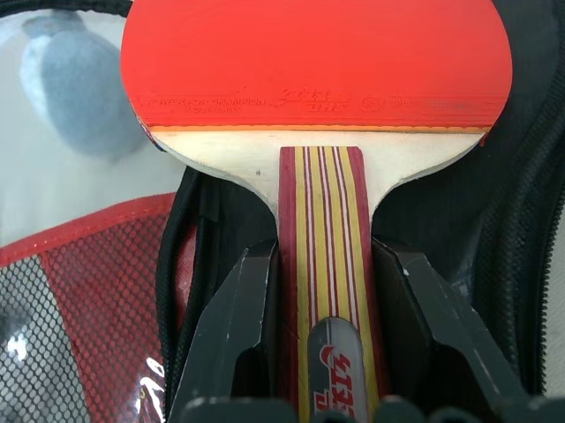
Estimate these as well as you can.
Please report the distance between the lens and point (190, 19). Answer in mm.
121 mm
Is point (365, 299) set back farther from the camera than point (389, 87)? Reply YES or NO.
NO
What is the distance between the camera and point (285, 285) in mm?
82 mm
